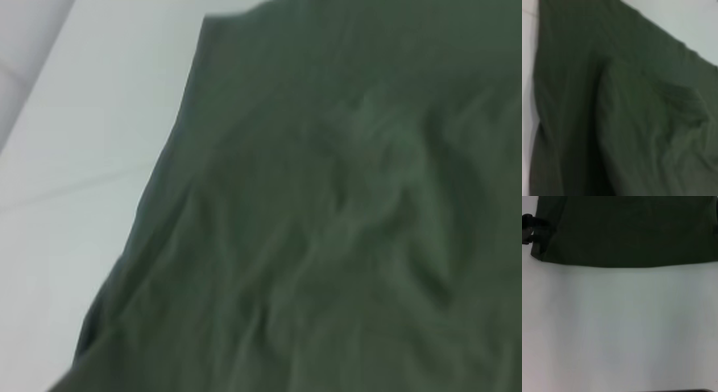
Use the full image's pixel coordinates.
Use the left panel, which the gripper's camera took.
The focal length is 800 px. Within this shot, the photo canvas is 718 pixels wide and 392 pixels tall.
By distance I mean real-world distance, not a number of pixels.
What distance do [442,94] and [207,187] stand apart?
0.200 metres

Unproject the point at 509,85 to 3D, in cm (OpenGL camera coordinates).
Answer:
(13.4, 6.0, -43.1)

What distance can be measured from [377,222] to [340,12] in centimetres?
21.1

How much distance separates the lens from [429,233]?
1.357 feet

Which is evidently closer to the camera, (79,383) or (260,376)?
(260,376)

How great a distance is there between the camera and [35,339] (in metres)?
0.672

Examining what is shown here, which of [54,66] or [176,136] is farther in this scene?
[54,66]

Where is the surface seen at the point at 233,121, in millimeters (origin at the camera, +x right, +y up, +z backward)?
(-21, 57, -615)

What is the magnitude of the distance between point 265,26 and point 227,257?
0.223 meters

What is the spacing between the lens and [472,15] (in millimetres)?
485

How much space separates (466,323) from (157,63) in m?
0.501

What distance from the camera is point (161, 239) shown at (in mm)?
594

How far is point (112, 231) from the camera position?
2.205ft

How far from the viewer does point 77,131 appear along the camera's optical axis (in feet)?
2.773

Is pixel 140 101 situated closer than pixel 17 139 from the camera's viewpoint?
Yes

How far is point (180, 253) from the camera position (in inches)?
22.38

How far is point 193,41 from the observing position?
29.86 inches
